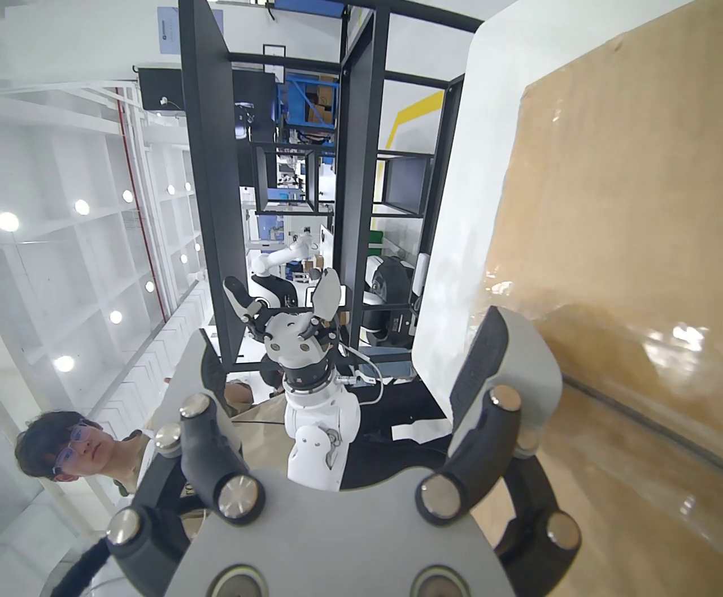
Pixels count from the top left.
which nearer point (x=146, y=208) vs point (x=171, y=106) - Point (x=171, y=106)
direct distance point (x=511, y=285)–point (x=255, y=453) - 81.2 cm
point (x=511, y=285) z-depth - 12.9 cm
lens-to-point (x=570, y=331) distance - 10.0 cm
spatial distance point (x=50, y=394) to point (x=570, y=331) - 429.6 cm
true distance point (x=171, y=106) to point (x=146, y=208) - 209.0 cm
